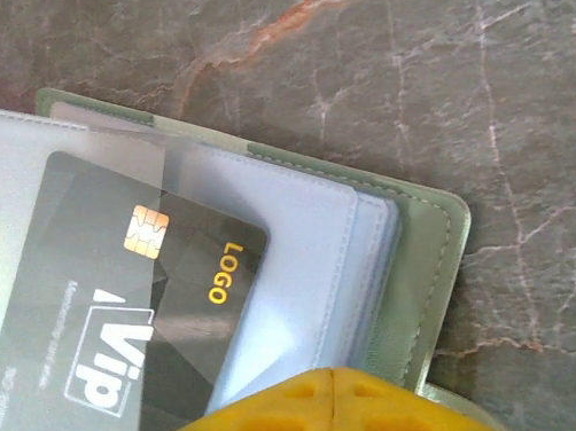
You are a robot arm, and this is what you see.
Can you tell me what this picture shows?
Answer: A green card holder with clear sleeves and a dark VIP card lies on a grey marbled surface, with a yellow gripper at the bottom edge.
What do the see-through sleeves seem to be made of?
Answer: They seem to be made of clear, flexible plastic.
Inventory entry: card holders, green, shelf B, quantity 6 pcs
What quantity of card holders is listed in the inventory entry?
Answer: 6 pcs
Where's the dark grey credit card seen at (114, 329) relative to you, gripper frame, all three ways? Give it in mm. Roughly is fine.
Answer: left by 54 / up by 3 / forward by 16
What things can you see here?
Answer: card, green card holder, clear sleeves, yellow gripper
